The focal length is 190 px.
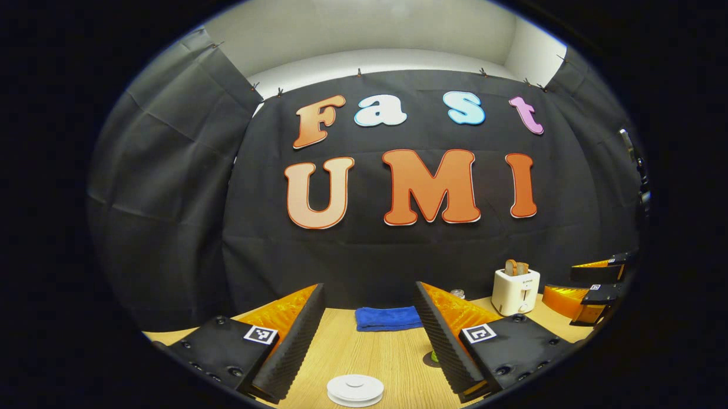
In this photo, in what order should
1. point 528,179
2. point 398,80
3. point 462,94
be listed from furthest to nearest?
point 398,80 → point 462,94 → point 528,179

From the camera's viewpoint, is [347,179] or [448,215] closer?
[448,215]

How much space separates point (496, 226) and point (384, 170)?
19.80 inches

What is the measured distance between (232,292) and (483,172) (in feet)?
4.08

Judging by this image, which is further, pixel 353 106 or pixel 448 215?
pixel 353 106

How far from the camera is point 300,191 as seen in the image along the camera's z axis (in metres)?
0.76

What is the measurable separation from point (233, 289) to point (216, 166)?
646 millimetres

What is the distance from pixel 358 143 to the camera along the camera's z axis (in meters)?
0.76

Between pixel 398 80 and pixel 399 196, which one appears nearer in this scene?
pixel 399 196

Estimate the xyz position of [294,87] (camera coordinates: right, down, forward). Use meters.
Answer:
(-0.432, -0.819, 0.898)

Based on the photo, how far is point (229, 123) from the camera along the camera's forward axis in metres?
0.70

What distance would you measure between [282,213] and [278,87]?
3.163 feet

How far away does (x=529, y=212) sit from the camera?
532 mm

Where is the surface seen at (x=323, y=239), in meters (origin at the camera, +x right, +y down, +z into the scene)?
(-0.162, 0.158, 0.718)

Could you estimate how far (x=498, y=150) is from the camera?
606 millimetres

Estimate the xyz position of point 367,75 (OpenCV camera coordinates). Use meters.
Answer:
(0.014, -0.821, 0.823)

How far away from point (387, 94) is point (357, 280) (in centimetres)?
96.5

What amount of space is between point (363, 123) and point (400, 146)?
0.706ft

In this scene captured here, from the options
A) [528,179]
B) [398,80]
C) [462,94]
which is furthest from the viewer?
[398,80]

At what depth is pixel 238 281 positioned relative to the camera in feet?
2.16

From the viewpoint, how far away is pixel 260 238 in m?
0.72

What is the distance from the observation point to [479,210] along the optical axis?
600 millimetres

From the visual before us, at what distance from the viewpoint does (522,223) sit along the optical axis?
548mm
